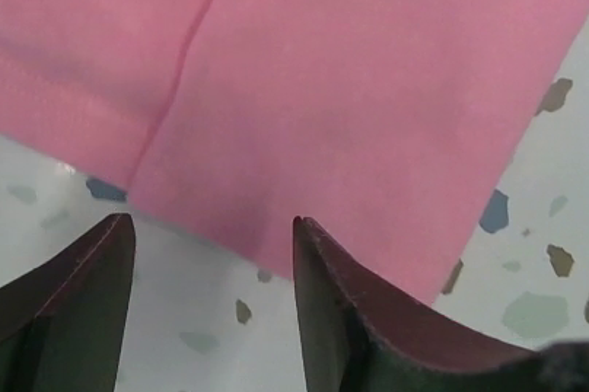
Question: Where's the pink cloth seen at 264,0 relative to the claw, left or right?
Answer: Right, judging by the image.

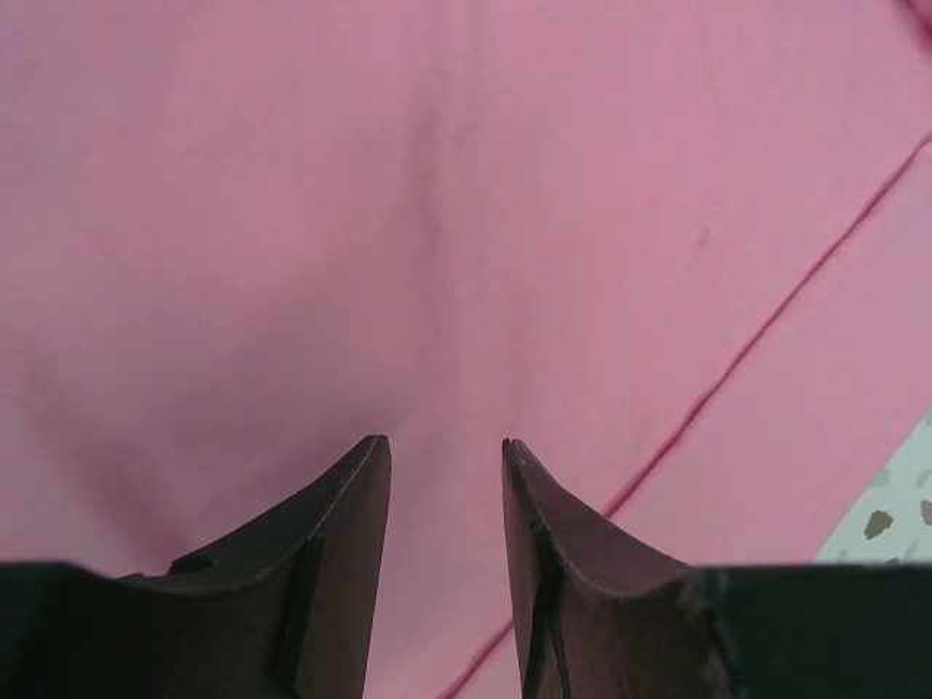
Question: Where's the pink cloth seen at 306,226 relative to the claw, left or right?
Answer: Left, judging by the image.

